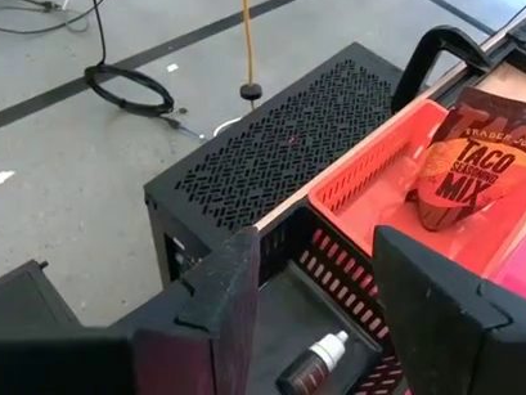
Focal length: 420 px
From the viewpoint of someone standing in front of the camera but facing toward the lens, on which side, right or left, does the bottle at (304, 376) sit relative to the taco mix packet at (500, 137)?
[A] left [B] right
=> B
If the photo is cropped starting at the upper edge, would the bottle at (304, 376) be removed before the taco mix packet at (500, 137)?
[A] no [B] yes
=> A
Suppose the taco mix packet at (500, 137) is dragged straight away from the bottle at (304, 376). Which way does it move in the camera's view, right or left?
[A] right [B] left
=> A
